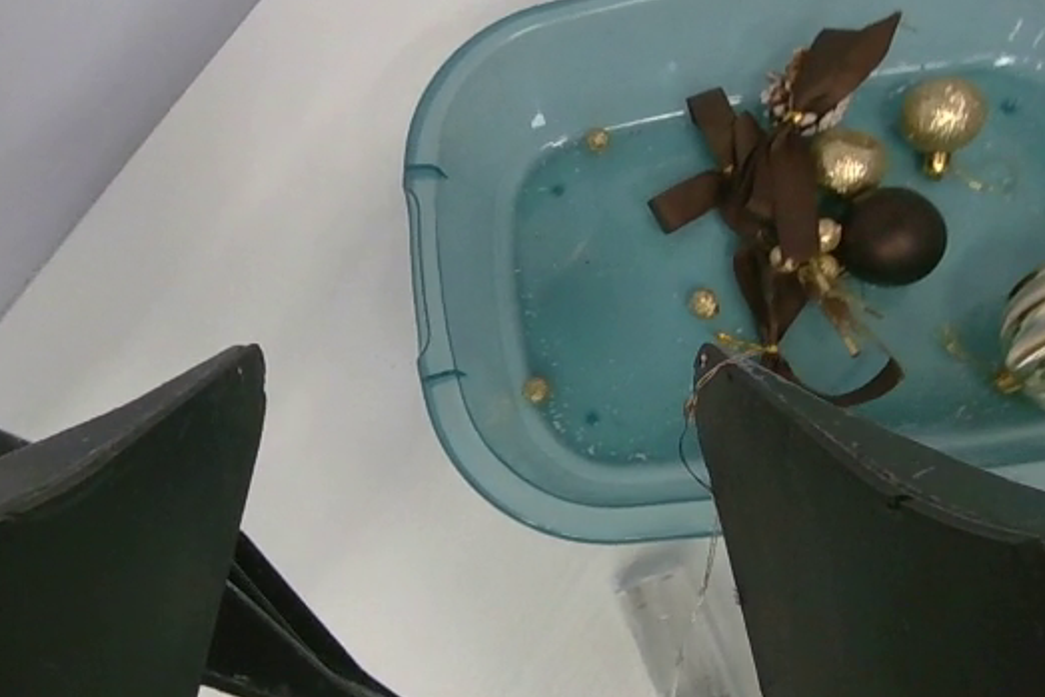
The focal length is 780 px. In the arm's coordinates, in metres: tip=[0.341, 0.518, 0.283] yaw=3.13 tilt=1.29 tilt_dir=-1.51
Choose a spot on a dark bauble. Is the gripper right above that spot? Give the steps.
Dark bauble: pixel (894, 226)
Where the gripper would land: (589, 492)
Offset right in the picture ≈ 0.143 m
Offset up in the picture ≈ 0.114 m
Picture right, in the arm's axes = (cos(yaw), sin(yaw)) = (cos(3.13), sin(3.13)) = (-1.000, 0.012)
Picture up, in the arm's axes = (-sin(yaw), cos(yaw)) = (-0.012, -1.000)
Move = offset right * picture right + offset up * picture up = 0.143 * (-1.000, 0.012) + 0.114 * (-0.012, -1.000) = (-0.144, -0.112) m
New position = tip + move = (0.341, 0.518) + (-0.144, -0.112) = (0.197, 0.406) m
Length of the move = sqrt((-0.144)^2 + (-0.112)^2) = 0.182 m
Lined up (within 0.02 m)? 0.182 >= 0.02, so no
